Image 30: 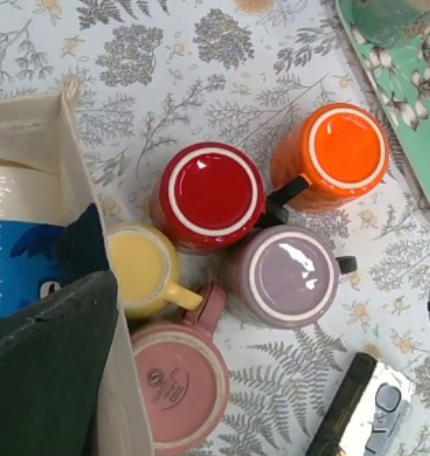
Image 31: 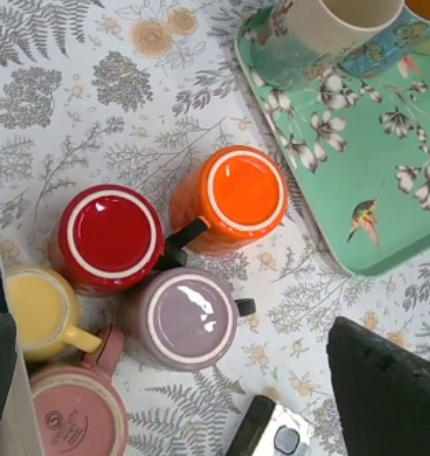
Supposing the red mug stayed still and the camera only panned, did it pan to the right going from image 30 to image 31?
yes
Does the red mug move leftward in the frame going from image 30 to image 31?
yes
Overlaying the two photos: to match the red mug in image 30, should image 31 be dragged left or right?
right
